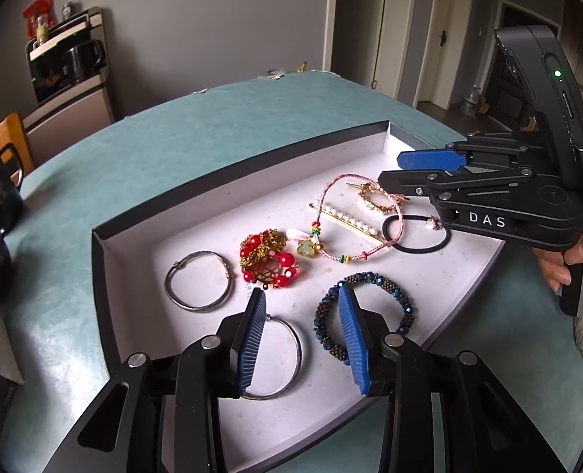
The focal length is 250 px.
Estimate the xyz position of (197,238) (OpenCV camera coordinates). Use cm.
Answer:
(-7.1, 0.2, 18.3)

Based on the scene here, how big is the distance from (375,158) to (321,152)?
74 mm

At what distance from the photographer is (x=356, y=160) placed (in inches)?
9.88

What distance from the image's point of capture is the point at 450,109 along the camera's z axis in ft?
8.427

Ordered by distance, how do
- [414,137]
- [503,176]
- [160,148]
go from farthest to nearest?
[160,148], [414,137], [503,176]

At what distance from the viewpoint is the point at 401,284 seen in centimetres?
15.8

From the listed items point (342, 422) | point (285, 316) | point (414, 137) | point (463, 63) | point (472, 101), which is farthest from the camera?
point (472, 101)

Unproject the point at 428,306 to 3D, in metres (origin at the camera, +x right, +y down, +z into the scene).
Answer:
(0.091, 0.048, 0.146)

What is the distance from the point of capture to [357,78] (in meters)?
2.094

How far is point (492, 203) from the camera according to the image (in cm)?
9.4

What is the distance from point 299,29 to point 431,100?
95.53 inches

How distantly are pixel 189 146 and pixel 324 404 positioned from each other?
29.7 cm

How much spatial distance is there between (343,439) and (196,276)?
0.136 m

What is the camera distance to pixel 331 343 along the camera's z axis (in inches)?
5.11

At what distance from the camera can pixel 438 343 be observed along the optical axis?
13.2 cm

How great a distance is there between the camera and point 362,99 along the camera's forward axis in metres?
0.393

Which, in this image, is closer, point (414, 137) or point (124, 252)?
point (124, 252)

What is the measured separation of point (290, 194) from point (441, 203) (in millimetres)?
128

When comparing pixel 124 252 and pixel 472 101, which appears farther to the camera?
pixel 472 101

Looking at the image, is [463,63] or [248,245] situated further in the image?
[463,63]

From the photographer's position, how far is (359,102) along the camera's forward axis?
384 mm

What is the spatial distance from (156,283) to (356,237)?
149 millimetres

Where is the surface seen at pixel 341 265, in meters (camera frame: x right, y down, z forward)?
(0.033, 0.020, 0.168)
